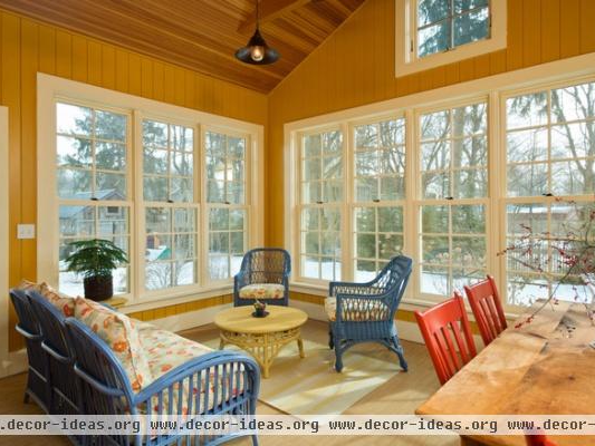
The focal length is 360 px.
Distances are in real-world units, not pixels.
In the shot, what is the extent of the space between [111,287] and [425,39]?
13.1ft

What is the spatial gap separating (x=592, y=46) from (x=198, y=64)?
380cm

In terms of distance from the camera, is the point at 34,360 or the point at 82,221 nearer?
the point at 34,360

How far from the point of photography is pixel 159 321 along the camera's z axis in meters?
4.06

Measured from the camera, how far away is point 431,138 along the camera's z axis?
3.84 meters

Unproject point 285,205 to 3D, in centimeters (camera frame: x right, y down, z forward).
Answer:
(-17, -24, 501)

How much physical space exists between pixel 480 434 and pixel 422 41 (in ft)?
12.8

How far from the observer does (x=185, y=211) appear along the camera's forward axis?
441cm

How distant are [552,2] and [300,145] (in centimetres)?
295

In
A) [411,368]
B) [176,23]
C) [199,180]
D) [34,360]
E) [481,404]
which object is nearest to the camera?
[481,404]

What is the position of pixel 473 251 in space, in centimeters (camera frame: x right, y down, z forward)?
(174, 28, 359)

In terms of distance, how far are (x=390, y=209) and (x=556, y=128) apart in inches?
65.9

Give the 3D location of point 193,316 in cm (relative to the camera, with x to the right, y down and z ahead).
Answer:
(-125, 113, 438)

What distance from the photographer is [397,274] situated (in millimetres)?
3319

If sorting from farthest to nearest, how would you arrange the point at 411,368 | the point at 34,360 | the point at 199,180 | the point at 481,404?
the point at 199,180 → the point at 411,368 → the point at 34,360 → the point at 481,404

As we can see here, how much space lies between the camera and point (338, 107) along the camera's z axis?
4456mm

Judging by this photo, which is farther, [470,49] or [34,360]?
[470,49]

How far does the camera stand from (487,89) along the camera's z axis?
339 cm

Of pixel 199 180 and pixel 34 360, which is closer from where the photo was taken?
pixel 34 360

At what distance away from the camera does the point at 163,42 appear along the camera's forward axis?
383 centimetres

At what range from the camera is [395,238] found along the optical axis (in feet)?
13.4

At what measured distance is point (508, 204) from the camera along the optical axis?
340 cm

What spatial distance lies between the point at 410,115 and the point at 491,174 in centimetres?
105
